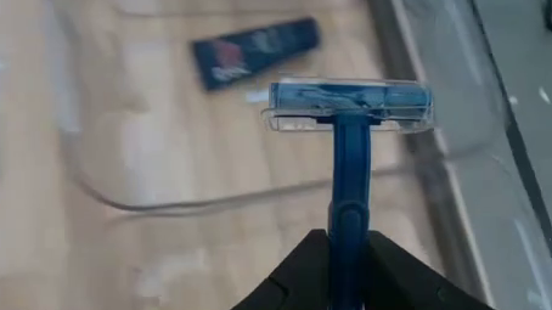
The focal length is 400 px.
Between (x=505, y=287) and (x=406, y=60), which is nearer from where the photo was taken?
(x=505, y=287)

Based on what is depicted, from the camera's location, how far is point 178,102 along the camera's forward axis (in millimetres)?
317

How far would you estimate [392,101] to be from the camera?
96 millimetres

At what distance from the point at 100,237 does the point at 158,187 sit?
0.05m

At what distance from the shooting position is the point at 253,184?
1.011 ft

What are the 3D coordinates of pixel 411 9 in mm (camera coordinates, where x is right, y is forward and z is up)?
(111, 319, 119)

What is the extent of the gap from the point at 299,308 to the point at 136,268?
0.785 ft

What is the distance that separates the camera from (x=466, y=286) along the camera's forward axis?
11.50 inches

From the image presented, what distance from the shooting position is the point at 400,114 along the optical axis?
0.317ft

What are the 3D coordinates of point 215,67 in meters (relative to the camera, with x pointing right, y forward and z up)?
(-0.047, 0.323, 0.069)

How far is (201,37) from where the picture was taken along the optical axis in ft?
1.11

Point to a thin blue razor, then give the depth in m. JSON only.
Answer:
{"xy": [347, 110], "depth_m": 0.095}

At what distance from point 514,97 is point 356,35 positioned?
1462 millimetres

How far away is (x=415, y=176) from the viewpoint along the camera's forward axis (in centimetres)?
33.5

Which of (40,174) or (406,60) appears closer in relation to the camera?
(40,174)

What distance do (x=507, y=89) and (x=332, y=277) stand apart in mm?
1736

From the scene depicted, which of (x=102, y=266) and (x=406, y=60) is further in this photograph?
(x=406, y=60)

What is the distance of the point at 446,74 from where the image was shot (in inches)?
11.62
